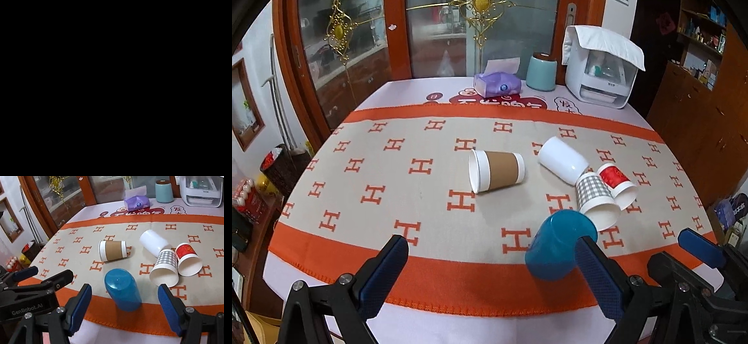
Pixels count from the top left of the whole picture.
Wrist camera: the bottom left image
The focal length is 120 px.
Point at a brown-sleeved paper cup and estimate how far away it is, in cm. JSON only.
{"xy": [112, 250], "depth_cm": 37.0}
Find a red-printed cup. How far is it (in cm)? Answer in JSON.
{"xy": [188, 259], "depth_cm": 28.8}
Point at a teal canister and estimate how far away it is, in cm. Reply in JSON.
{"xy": [164, 191], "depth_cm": 60.9}
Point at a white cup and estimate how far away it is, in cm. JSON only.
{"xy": [153, 242], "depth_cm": 35.6}
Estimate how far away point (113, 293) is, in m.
0.217
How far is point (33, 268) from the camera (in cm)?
18.5
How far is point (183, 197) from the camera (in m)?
0.599
